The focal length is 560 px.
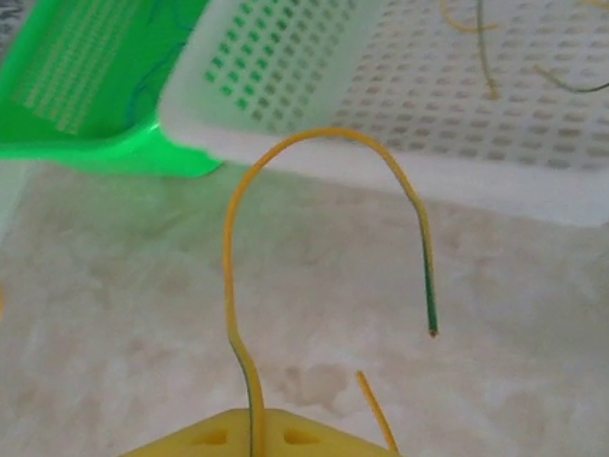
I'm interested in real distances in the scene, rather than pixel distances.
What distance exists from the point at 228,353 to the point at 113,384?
99 millimetres

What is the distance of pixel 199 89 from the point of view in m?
0.328

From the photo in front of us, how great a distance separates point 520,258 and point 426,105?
115mm

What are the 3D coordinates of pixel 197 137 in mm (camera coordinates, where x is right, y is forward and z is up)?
(-57, 291, 48)

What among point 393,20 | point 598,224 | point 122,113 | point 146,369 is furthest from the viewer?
point 122,113

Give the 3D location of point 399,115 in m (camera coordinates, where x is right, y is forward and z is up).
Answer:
(0.059, 0.360, 0.072)

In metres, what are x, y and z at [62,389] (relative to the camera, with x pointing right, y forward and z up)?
(-0.183, 0.405, -0.122)

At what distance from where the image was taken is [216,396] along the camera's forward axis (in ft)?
1.113

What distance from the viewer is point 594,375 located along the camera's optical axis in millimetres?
256

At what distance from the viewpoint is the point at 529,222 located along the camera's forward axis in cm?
29.9

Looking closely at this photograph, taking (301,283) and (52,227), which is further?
(52,227)

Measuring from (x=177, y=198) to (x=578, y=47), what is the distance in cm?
28.8

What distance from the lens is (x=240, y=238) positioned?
0.388m

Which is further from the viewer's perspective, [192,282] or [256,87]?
[192,282]

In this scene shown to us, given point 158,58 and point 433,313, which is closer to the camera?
point 433,313

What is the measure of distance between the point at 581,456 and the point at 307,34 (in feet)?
0.951

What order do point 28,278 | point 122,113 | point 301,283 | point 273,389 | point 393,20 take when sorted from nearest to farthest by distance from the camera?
1. point 273,389
2. point 301,283
3. point 393,20
4. point 28,278
5. point 122,113

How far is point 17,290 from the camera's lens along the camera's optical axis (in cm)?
48.9

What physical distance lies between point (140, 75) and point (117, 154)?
0.220 meters

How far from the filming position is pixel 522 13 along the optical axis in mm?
351

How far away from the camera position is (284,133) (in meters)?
0.376

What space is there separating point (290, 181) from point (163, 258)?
11.5 centimetres

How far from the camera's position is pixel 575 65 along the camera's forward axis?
1.043 feet
